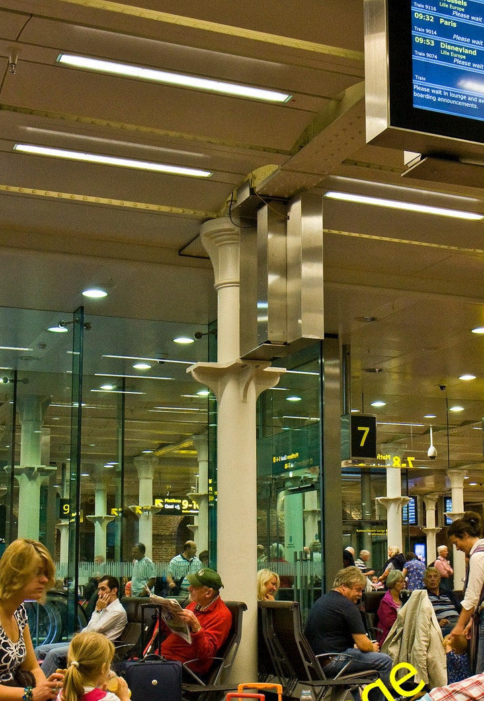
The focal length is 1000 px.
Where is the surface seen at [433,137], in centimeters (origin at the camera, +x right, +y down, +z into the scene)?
(76, -85, 398)

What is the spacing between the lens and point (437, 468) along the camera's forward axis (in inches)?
1315

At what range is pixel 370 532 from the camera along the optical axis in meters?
31.1

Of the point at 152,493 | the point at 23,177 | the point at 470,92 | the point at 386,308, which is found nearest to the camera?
the point at 470,92

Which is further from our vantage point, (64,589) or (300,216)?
(64,589)

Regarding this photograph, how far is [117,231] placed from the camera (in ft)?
30.8

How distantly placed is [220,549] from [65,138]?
3752mm

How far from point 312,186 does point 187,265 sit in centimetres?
303

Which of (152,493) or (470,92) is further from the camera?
(152,493)

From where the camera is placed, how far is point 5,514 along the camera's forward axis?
39.6 ft

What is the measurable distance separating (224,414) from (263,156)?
240 centimetres

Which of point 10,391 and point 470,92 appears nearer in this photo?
point 470,92

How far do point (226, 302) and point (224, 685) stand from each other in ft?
10.8

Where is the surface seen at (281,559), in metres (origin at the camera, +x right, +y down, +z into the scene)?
(0.47, 2.47, 11.72)

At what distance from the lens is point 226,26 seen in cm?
585

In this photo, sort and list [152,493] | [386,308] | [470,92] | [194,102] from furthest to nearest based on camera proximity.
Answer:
[152,493], [386,308], [194,102], [470,92]

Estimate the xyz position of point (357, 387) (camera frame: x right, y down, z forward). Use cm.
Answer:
(202, 64, 1733)

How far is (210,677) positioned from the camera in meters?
7.74

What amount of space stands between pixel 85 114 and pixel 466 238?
4108 mm

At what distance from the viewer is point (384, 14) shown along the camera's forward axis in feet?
13.2

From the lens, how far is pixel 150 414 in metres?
13.8

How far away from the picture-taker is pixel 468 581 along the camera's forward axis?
6474mm

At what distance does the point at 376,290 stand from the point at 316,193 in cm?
363
